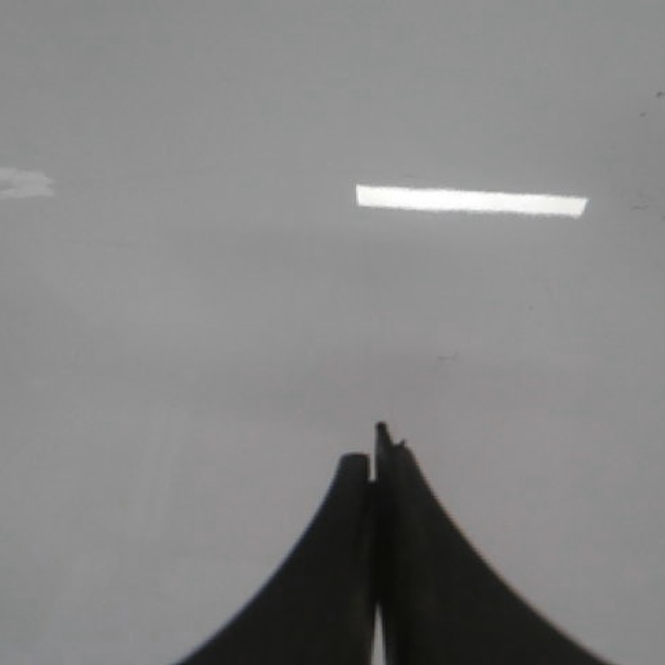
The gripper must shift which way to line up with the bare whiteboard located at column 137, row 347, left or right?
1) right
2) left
2
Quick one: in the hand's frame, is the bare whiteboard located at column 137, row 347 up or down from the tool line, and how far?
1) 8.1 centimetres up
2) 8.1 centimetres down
2
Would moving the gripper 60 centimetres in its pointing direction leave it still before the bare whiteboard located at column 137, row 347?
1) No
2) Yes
1
